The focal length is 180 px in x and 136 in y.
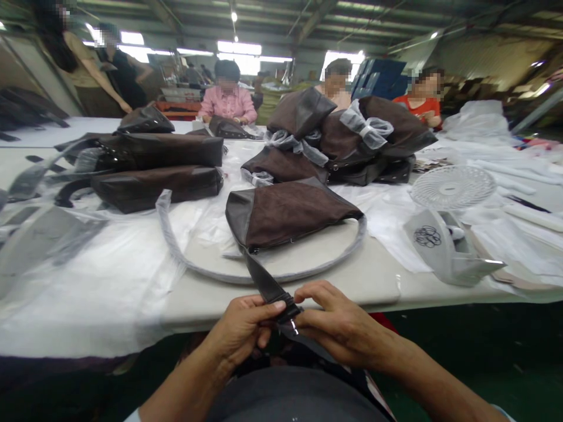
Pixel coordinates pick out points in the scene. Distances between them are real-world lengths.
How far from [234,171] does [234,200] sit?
1.088 feet

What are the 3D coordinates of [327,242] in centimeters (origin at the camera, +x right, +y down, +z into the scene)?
(11.4, 10.6, 47.6)

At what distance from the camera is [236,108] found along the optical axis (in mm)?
1435

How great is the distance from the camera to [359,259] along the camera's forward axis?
45.2 centimetres

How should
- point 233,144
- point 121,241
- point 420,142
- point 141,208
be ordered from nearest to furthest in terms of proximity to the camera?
point 121,241
point 141,208
point 420,142
point 233,144

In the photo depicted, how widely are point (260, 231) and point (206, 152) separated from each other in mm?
401

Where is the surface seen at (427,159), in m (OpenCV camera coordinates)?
(0.657, -0.311, 0.873)

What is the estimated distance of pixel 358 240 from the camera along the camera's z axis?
445mm

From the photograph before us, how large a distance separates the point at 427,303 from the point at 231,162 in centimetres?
82.3

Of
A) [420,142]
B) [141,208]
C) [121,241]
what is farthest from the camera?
[420,142]

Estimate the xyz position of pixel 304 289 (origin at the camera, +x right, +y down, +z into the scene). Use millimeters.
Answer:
(31, 143, 255)

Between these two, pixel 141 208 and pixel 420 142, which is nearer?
pixel 141 208

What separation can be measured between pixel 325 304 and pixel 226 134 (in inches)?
46.48

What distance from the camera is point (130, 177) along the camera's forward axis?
410 mm

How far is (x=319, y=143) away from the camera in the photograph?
2.244 feet

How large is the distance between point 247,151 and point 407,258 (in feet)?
2.884

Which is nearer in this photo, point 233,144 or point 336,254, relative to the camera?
point 336,254

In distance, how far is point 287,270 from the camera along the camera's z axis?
1.282 feet

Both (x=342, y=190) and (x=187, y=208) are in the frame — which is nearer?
(x=187, y=208)

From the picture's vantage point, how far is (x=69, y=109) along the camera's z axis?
150.9 cm

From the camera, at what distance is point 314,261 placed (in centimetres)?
42.4

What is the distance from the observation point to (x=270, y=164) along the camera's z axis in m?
0.657

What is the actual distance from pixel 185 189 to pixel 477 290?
75.6 centimetres
